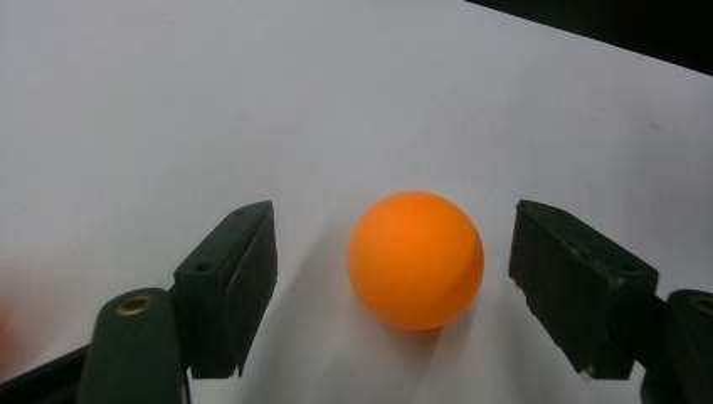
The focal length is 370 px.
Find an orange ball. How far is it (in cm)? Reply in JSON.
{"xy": [416, 256], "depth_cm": 9.2}
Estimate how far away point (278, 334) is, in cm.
11.3
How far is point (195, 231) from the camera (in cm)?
13.3
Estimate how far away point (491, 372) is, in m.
0.112
